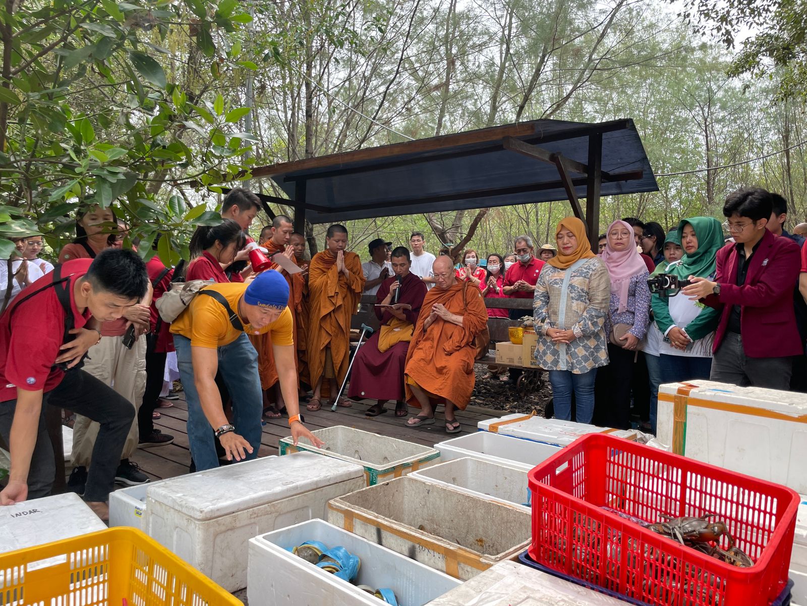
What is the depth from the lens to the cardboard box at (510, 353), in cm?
543.0
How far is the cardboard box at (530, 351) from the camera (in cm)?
523.0
